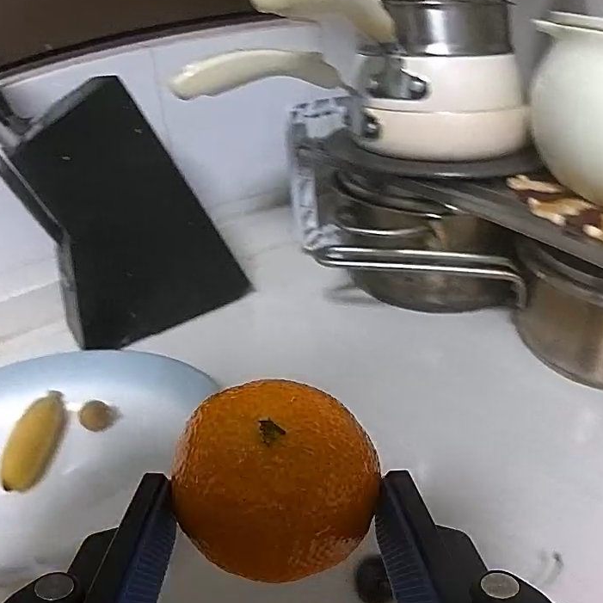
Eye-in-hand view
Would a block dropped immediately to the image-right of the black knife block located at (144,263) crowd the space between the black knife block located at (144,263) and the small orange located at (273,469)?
yes

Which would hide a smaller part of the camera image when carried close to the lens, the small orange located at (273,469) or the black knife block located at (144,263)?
the small orange

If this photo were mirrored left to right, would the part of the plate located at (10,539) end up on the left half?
no

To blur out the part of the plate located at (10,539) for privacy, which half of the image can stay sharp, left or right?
right

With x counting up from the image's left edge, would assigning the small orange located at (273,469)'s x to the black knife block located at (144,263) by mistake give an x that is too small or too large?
too large

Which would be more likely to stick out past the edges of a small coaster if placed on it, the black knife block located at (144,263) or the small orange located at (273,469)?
the black knife block

